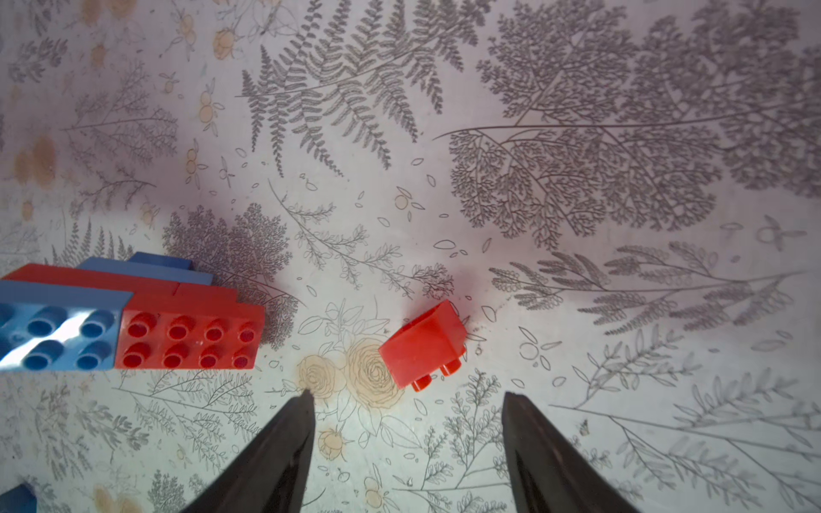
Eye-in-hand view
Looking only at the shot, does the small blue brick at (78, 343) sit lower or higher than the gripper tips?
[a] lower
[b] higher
[b] higher
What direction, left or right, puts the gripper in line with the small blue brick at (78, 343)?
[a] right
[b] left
[b] left
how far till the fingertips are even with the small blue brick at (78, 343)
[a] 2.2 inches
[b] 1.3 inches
[b] 1.3 inches
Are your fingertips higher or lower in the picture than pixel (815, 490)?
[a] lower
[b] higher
[b] higher
